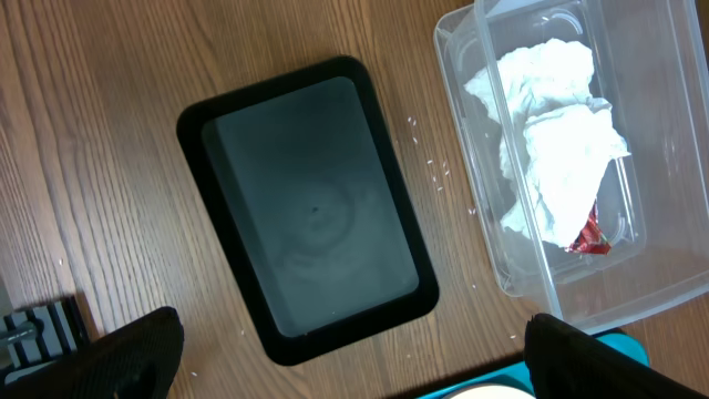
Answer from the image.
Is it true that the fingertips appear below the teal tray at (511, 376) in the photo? no
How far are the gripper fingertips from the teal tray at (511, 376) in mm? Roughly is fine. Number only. 421
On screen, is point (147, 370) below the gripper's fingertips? yes
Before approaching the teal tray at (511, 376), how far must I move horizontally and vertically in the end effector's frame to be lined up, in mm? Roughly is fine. right: 187; down: 305
